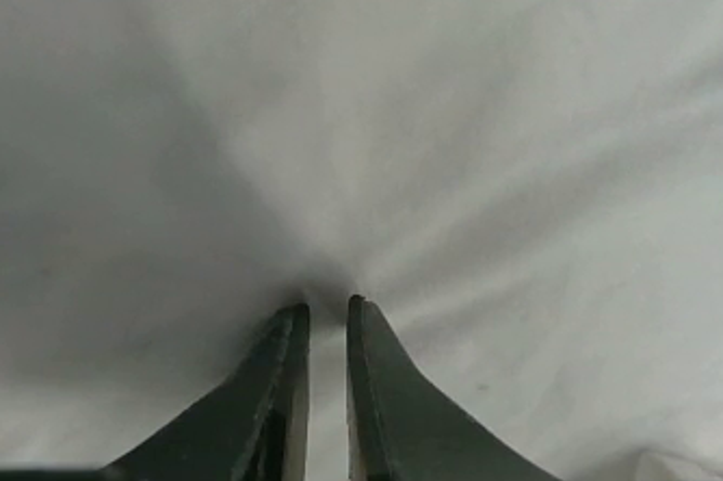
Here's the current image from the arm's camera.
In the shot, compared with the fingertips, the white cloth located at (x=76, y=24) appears higher.
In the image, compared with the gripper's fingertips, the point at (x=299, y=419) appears lower.
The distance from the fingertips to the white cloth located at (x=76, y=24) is 6.8 centimeters.
